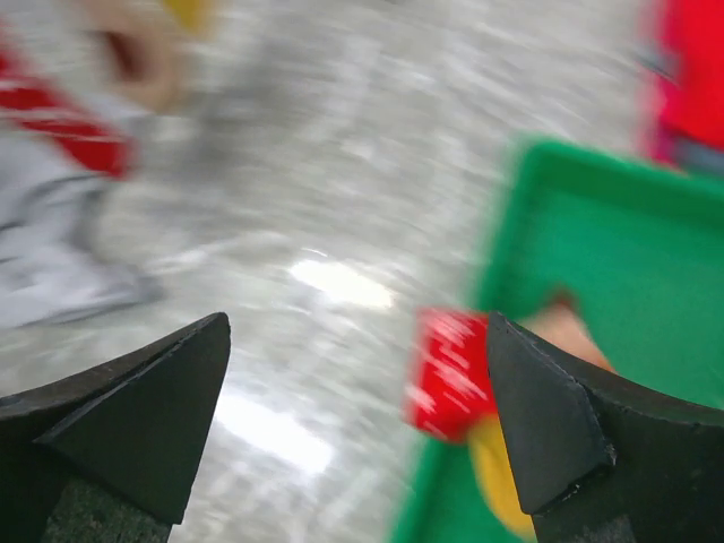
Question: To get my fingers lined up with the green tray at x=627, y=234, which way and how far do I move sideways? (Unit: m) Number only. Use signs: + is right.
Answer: 0.220

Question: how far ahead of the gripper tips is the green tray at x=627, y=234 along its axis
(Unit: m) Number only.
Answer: 0.181

